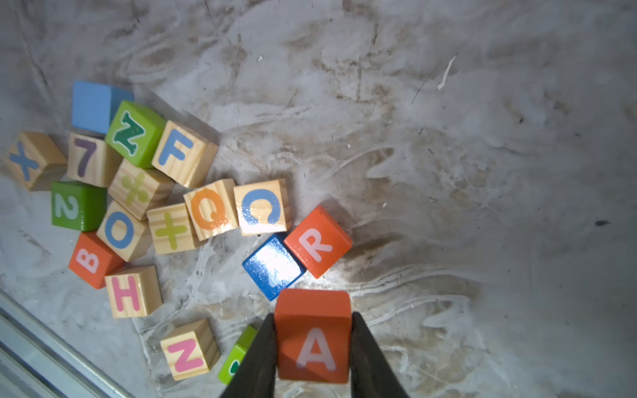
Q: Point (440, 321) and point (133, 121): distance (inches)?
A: Just about 8.7in.
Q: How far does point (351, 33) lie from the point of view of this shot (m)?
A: Roughly 0.131m.
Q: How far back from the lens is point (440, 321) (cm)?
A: It's roughly 13.8cm from the lens.
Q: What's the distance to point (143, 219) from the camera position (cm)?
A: The camera is 15.1cm from point (143, 219).
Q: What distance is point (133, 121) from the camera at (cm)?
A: It's 13.7cm away.
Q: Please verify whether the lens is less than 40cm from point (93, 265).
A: Yes
